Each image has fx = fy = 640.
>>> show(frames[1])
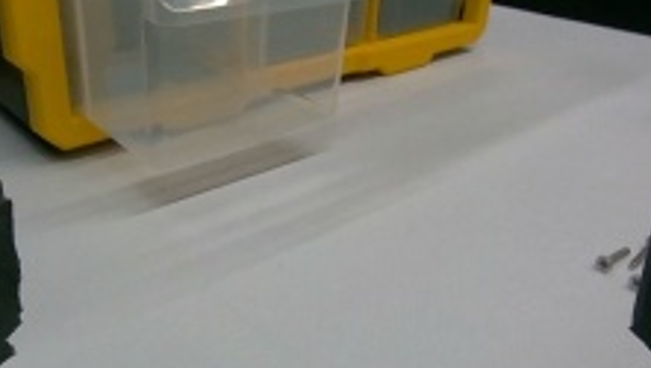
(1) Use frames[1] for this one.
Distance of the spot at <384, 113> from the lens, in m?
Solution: 0.43 m
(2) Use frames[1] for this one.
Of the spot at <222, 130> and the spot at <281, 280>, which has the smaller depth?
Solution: the spot at <281, 280>
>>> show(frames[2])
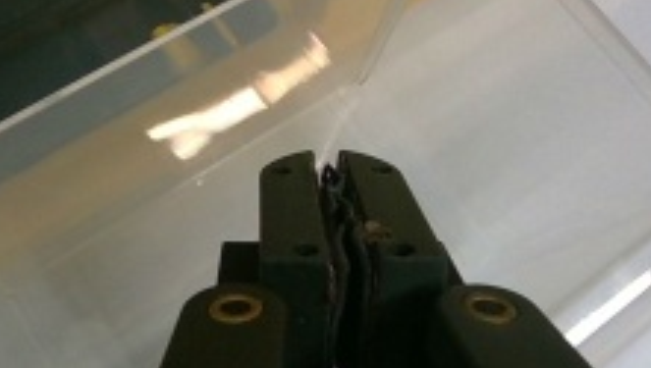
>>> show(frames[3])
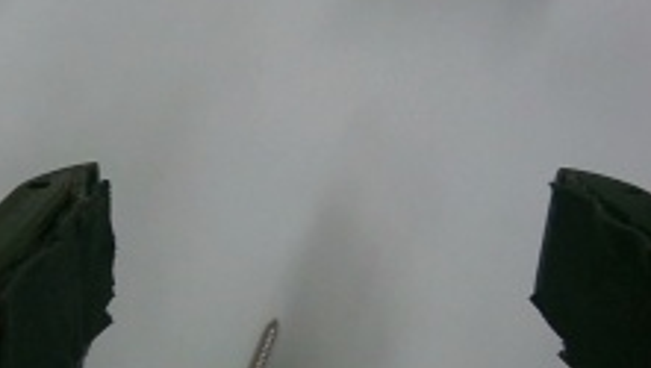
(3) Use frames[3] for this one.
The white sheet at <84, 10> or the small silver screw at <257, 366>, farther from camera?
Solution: the white sheet
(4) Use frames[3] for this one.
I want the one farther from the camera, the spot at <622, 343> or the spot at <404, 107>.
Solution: the spot at <404, 107>
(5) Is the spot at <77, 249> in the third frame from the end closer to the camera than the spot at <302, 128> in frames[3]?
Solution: no
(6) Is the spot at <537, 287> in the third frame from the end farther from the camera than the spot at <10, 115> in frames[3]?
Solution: yes
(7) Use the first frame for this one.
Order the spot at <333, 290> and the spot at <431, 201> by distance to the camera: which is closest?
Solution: the spot at <333, 290>
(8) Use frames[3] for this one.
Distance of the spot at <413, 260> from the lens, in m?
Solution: 0.19 m
